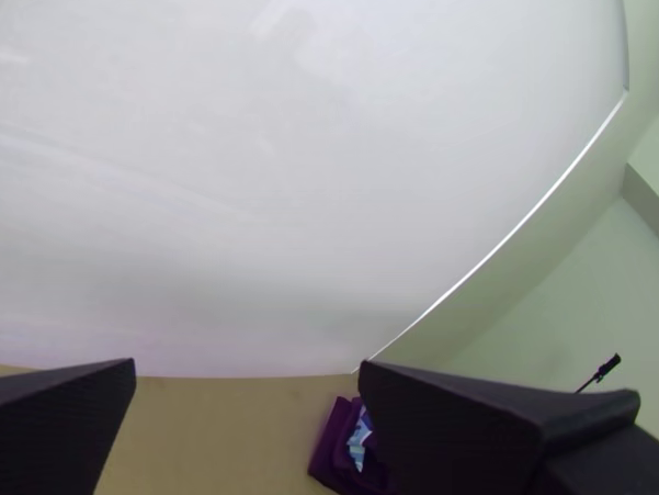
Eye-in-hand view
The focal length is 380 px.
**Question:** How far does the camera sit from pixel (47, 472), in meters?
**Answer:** 0.047 m

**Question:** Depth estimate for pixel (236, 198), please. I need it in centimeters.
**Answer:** 52.2 cm

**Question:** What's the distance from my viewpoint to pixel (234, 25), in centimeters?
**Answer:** 35.1 cm

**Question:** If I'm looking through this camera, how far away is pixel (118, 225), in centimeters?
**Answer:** 44.3 cm

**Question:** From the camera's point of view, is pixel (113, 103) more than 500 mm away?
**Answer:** no

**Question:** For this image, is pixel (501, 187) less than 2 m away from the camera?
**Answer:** yes

